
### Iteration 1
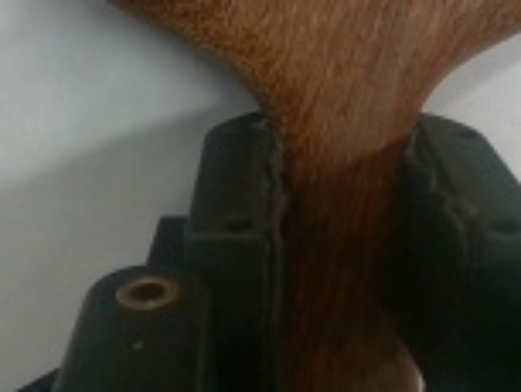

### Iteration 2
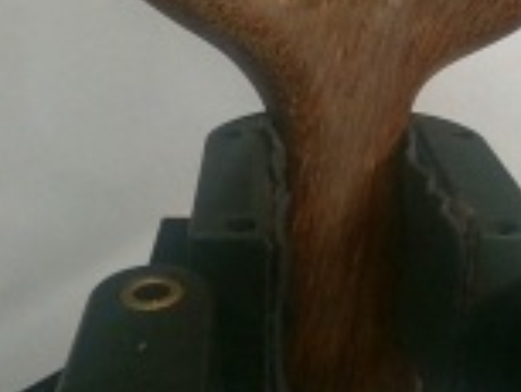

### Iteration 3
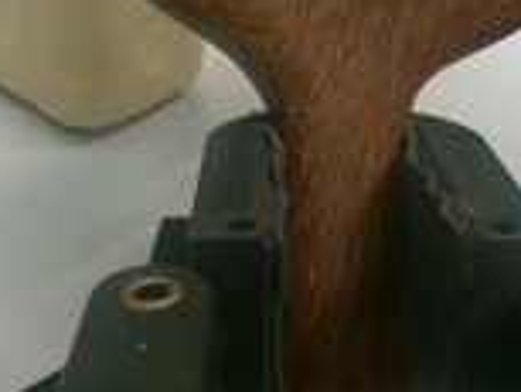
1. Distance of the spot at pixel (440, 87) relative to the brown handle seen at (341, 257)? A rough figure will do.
319 mm
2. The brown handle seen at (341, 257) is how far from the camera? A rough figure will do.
84 mm
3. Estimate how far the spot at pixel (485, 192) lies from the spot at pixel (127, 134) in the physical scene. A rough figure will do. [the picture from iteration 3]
254 mm
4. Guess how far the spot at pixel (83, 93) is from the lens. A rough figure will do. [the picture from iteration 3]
294 mm
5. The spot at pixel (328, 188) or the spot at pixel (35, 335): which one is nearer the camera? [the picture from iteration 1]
The spot at pixel (328, 188)
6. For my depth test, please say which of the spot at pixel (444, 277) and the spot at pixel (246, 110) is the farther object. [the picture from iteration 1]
The spot at pixel (246, 110)
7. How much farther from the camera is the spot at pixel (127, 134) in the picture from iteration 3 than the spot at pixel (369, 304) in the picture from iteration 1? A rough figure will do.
233 mm
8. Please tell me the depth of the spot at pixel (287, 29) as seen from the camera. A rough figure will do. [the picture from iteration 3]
78 mm
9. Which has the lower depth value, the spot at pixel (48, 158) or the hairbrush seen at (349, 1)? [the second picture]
The hairbrush seen at (349, 1)
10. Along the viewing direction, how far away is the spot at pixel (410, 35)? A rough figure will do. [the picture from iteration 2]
82 mm
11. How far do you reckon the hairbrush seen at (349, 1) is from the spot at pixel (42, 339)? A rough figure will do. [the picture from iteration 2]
157 mm
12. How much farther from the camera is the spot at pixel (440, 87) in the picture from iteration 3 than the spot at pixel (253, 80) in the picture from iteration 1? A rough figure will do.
303 mm
